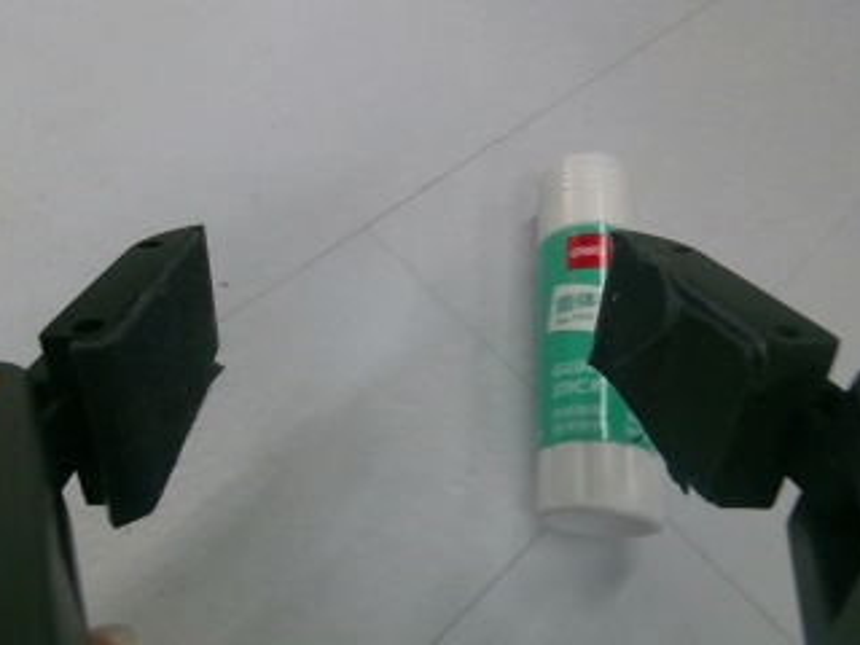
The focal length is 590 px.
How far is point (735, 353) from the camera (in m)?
0.075
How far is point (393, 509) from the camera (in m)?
0.135
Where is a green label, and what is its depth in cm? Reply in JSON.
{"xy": [587, 415], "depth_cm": 12.3}
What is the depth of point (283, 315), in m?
0.159
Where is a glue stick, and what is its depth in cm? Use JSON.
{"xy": [600, 463], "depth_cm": 11.8}
